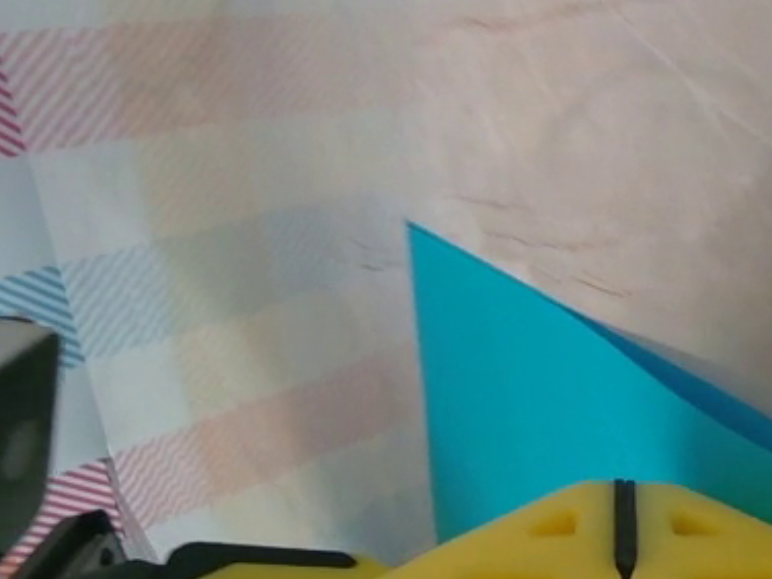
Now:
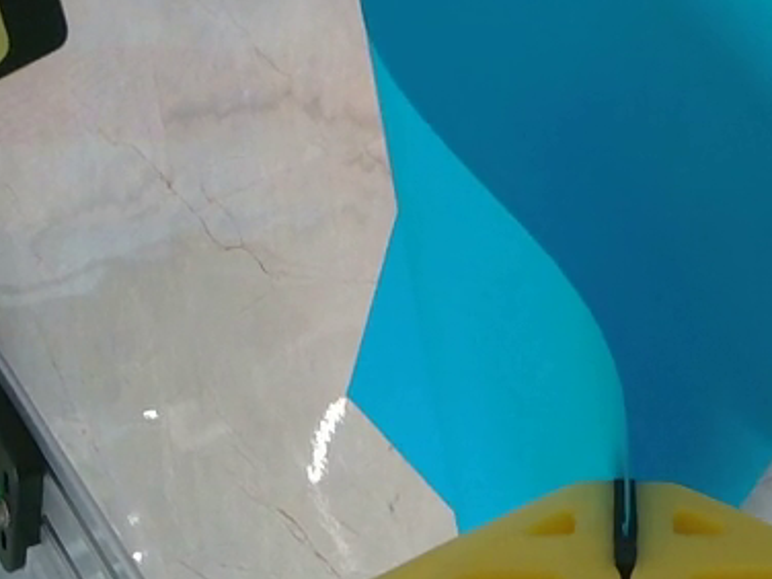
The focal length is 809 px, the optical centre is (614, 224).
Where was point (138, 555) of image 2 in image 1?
out of view
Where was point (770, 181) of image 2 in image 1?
out of view
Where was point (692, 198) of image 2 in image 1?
out of view
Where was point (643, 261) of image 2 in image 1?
out of view
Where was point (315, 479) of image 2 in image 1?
out of view
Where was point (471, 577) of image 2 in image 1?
on the gripper
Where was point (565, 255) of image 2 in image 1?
out of view
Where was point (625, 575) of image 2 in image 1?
on the gripper
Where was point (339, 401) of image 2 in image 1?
out of view
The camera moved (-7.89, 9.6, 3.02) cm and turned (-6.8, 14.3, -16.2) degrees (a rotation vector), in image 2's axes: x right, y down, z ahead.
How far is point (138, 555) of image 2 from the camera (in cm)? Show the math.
Same point in image 1: out of view, so can't triangulate
Depth ≈ 28.5 cm
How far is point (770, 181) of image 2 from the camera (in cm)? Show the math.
Same point in image 1: out of view, so can't triangulate
Depth ≈ 11.1 cm
